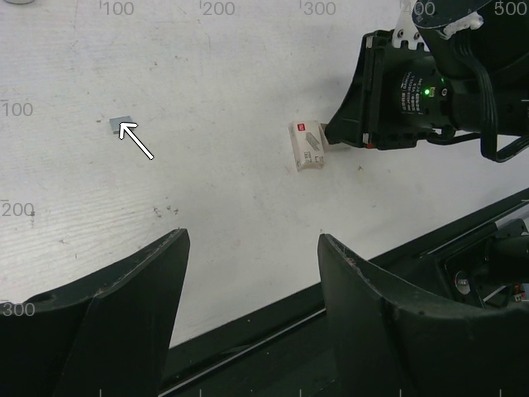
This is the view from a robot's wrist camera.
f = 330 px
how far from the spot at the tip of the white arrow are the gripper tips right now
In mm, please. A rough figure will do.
216 millimetres
